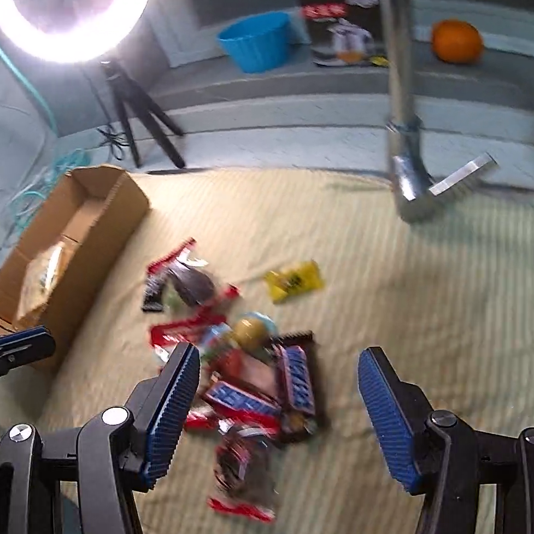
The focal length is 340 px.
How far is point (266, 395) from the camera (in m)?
0.245
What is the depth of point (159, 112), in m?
0.493
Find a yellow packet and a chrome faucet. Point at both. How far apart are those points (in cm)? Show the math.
Yellow packet: pixel (300, 278), depth ~ 29.2 cm
Chrome faucet: pixel (418, 192), depth ~ 26.5 cm
Difference across the image ~ 12.5 cm
Depth difference = 29.2 - 26.5 = 2.7 cm
Distance = sqrt(difference across the image**2 + depth difference**2) = sqrt(12.5**2 + 2.7**2) = 12.8 cm
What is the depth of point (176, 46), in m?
0.530
